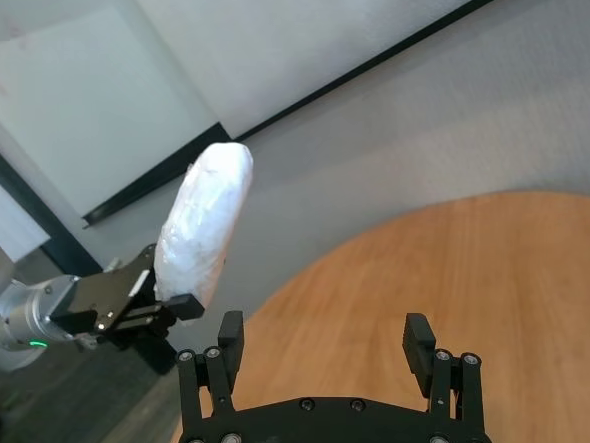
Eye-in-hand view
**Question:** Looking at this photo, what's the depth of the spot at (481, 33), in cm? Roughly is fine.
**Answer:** 45 cm

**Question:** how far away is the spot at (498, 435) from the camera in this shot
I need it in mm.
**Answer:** 286 mm

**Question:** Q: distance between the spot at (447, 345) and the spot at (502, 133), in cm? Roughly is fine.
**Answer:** 29 cm

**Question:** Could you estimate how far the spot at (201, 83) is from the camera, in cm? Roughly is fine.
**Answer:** 74 cm

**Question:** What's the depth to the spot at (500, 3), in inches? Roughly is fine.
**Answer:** 17 in

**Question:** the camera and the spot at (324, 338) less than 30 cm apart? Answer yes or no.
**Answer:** No

